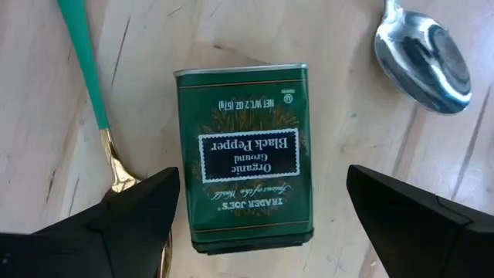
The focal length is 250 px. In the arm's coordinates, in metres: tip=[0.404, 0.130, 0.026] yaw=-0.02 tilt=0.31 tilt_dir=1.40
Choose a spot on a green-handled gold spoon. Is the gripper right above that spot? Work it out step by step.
Green-handled gold spoon: pixel (85, 69)
Going straight down, the gripper lands at: (269, 179)
Offset right in the image ≈ -0.090 m
Offset up in the image ≈ 0.051 m
Image right, in the arm's axes = (cos(yaw), sin(yaw)) = (cos(-0.02), sin(-0.02)) = (1.000, -0.020)
Image up, in the arm's axes = (-sin(yaw), cos(yaw)) = (0.020, 1.000)
Move = offset right · image right + offset up · image up = -0.090 · (1.000, -0.020) + 0.051 · (0.020, 1.000) = (-0.089, 0.053) m
New position = tip + move = (0.404, 0.130) + (-0.089, 0.053) = (0.315, 0.183) m
Length of the move = √((-0.089)² + 0.053²) = 0.104 m
Lined up (within 0.02 m)? 0.104 ≥ 0.02, so no
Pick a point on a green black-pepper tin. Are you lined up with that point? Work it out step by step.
Green black-pepper tin: pixel (245, 157)
Going straight down, the gripper lands at: (269, 179)
Offset right in the image ≈ -0.010 m
Offset up in the image ≈ 0.010 m
Image right, in the arm's axes = (cos(yaw), sin(yaw)) = (cos(-0.02), sin(-0.02)) = (1.000, -0.020)
Image up, in the arm's axes = (-sin(yaw), cos(yaw)) = (0.020, 1.000)
Move = offset right · image right + offset up · image up = -0.010 · (1.000, -0.020) + 0.010 · (0.020, 1.000) = (-0.010, 0.010) m
New position = tip + move = (0.404, 0.130) + (-0.010, 0.010) = (0.394, 0.140) m
Length of the move = √((-0.010)² + 0.010²) = 0.014 m
Lined up (within 0.02 m)? 0.014 < 0.02, so yes
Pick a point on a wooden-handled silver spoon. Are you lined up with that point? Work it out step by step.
Wooden-handled silver spoon: pixel (424, 53)
Going straight down, the gripper lands at: (269, 179)
Offset right in the image ≈ 0.081 m
Offset up in the image ≈ 0.061 m
Image right, in the arm's axes = (cos(yaw), sin(yaw)) = (cos(-0.02), sin(-0.02)) = (1.000, -0.020)
Image up, in the arm's axes = (-sin(yaw), cos(yaw)) = (0.020, 1.000)
Move = offset right · image right + offset up · image up = 0.081 · (1.000, -0.020) + 0.061 · (0.020, 1.000) = (0.082, 0.059) m
New position = tip + move = (0.404, 0.130) + (0.082, 0.059) = (0.486, 0.189) m
Length of the move = √(0.082² + 0.059²) = 0.101 m
Lined up (within 0.02 m)? 0.101 ≥ 0.02, so no
